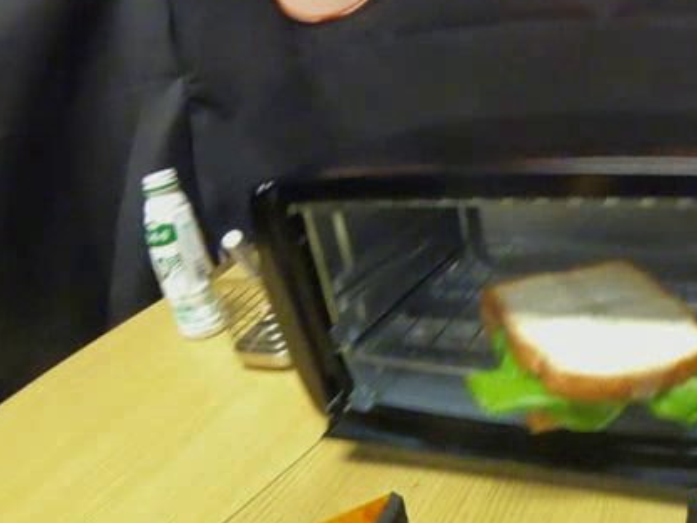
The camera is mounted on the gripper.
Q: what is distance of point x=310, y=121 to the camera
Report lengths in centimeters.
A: It's roughly 87.0 cm from the lens.
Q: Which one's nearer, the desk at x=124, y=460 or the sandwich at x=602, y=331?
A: The closer one is the sandwich.
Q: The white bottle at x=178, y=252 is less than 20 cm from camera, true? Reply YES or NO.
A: NO.
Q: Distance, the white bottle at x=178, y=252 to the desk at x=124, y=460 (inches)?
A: approx 9.0 in
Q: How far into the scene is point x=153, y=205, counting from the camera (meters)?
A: Somewhere near 0.519 m.
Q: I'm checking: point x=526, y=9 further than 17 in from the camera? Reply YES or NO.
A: YES.
